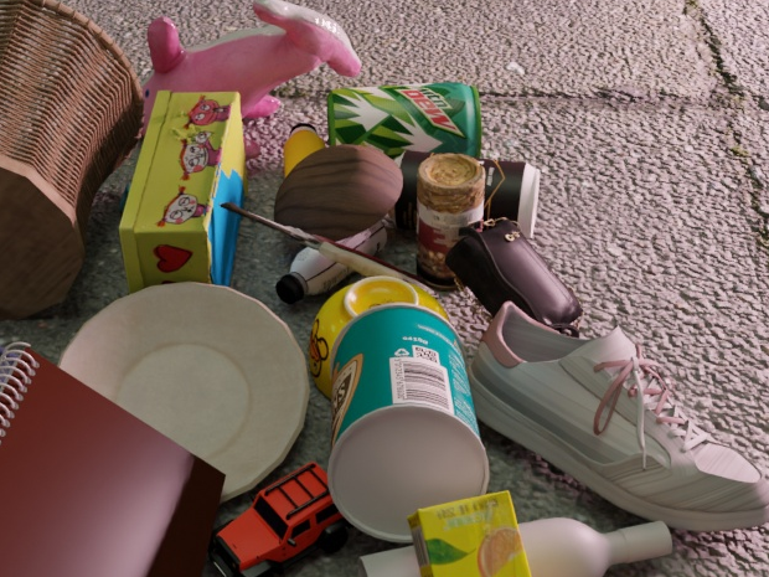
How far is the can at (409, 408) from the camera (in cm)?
76.4
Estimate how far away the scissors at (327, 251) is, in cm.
93.2
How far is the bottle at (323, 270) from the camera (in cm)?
97.9
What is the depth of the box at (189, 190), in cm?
97.9
